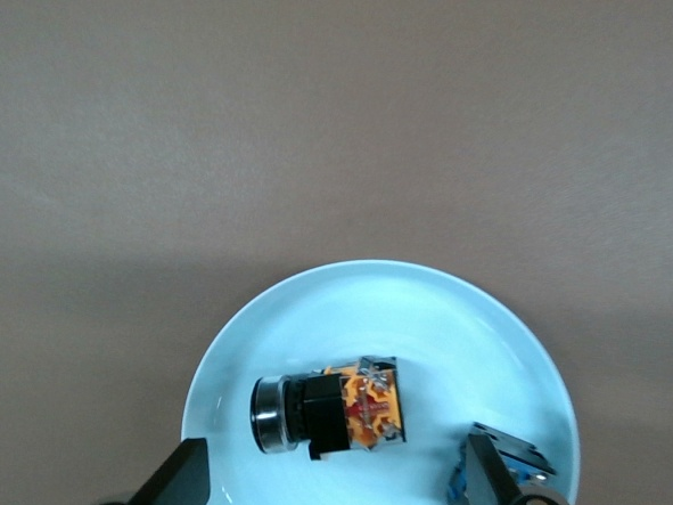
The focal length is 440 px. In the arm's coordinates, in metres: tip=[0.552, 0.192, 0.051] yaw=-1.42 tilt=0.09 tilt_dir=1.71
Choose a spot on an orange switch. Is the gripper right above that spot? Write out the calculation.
Orange switch: pixel (330, 408)
Spot straight below the gripper: (349, 418)
Gap right in the picture ~ -0.008 m
Gap up in the picture ~ 0.004 m
Picture right, in the arm's axes = (cos(yaw), sin(yaw)) = (cos(-1.42), sin(-1.42)) = (0.150, -0.989)
Picture up, in the arm's axes = (-sin(yaw), cos(yaw)) = (0.989, 0.150)
Move = gap right * picture right + gap up * picture up = -0.008 * (0.150, -0.989) + 0.004 * (0.989, 0.150) = (0.003, 0.009) m
New position = tip + move = (0.552, 0.192) + (0.003, 0.009) = (0.555, 0.201) m
Length of the move = sqrt(0.003**2 + 0.009**2) = 0.009 m
Lined up (within 0.02 m)? 0.009 < 0.02, so yes
